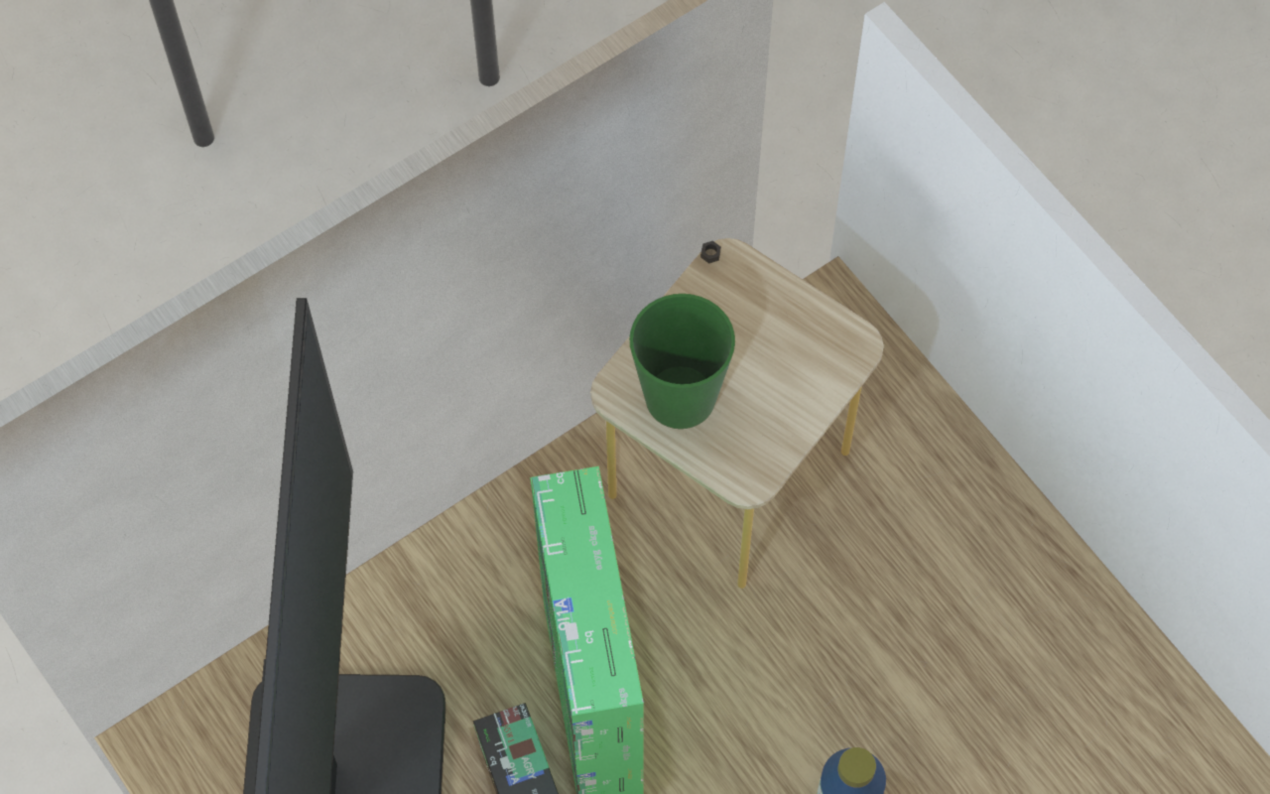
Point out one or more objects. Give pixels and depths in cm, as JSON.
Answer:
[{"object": "nut", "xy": [710, 257], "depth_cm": 203.9}, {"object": "bottle", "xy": [852, 773], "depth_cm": 194.3}]

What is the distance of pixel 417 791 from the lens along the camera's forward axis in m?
2.059

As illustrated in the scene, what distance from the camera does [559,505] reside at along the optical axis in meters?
1.877

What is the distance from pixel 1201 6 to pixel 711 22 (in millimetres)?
1312

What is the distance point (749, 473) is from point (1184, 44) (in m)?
1.473

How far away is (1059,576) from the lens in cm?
215.3

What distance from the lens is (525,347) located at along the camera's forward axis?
239.3 cm

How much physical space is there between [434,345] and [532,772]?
0.443 meters

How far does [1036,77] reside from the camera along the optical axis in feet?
10.360

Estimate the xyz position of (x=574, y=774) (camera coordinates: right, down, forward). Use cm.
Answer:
(-5.0, 31.6, 201.2)

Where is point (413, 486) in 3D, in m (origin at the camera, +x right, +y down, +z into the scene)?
(-0.230, 0.093, 2.487)

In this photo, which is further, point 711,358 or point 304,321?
point 711,358

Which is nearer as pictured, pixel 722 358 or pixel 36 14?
pixel 722 358

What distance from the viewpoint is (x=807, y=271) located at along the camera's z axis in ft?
9.952

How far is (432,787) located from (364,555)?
52.8cm

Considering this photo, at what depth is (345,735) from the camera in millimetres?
2081

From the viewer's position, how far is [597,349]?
250.8cm

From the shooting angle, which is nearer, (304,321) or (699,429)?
(304,321)
